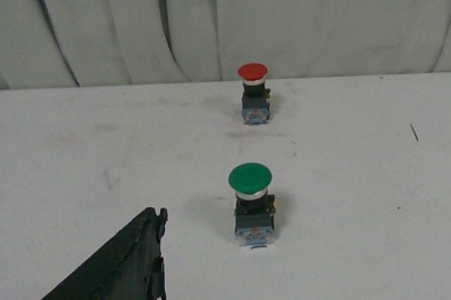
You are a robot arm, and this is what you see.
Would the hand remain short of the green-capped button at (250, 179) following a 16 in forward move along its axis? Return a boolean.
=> False
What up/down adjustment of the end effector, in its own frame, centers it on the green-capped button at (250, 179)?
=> 7.3 in down
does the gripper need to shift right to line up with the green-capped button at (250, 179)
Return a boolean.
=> False
